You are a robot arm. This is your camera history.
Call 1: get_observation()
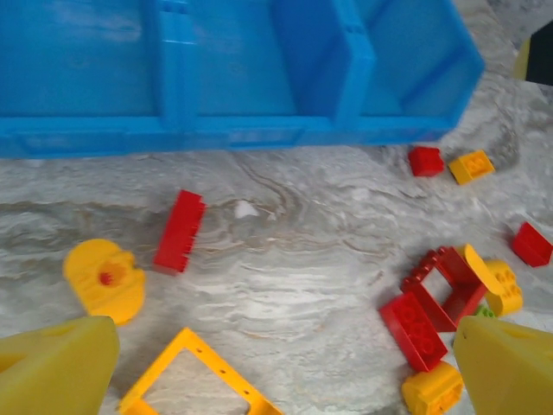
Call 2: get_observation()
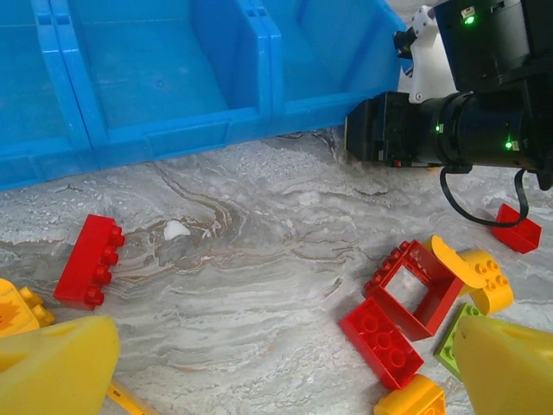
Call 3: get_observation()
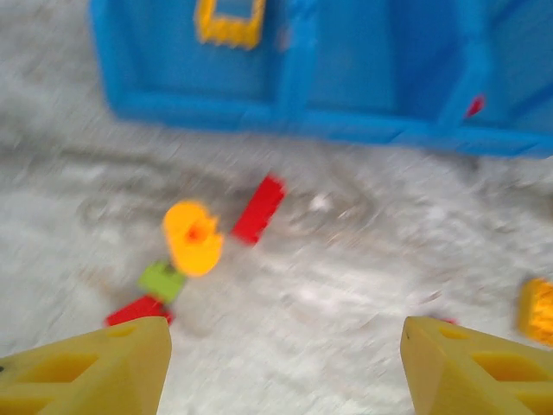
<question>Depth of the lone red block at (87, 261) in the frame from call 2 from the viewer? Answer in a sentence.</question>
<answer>The z-distance from the camera to the lone red block at (87, 261) in the frame from call 2 is 0.236 m.</answer>
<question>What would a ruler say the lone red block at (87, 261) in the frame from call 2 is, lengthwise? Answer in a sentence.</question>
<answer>Along its longest axis, the lone red block at (87, 261) in the frame from call 2 measures 0.064 m.</answer>
